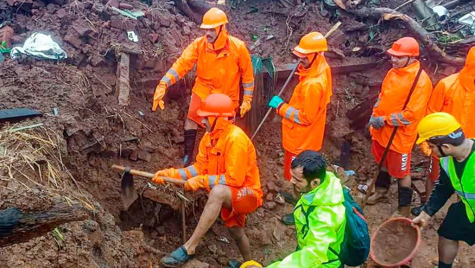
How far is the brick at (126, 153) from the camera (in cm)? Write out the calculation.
Endpoints: (118, 152), (133, 152)
Real size: about 19.7 cm
Apparent size = 133 - 118 = 15 px
Focal length: about 410 px
Distance = focal length * real size / apparent size = 410 * 19.7 / 15 = 538.5 cm
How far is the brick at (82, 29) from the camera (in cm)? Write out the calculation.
Endpoints: (73, 28), (90, 28)
Real size: about 27.1 cm
Apparent size = 90 - 73 = 17 px
Distance = focal length * real size / apparent size = 410 * 27.1 / 17 = 653.6 cm
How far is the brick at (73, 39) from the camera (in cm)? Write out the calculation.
Endpoints: (64, 35), (82, 46)
Real size: about 30.9 cm
Apparent size = sqrt((82 - 64)^2 + (46 - 35)^2) = 21 px
Distance = focal length * real size / apparent size = 410 * 30.9 / 21 = 603.3 cm
